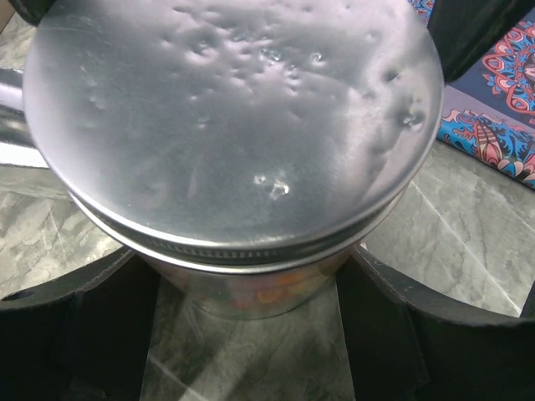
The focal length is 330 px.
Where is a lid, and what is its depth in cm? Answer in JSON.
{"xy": [221, 125], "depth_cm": 5.9}
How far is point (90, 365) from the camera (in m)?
0.08
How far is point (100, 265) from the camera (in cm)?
10.1
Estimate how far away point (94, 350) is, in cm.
8.1
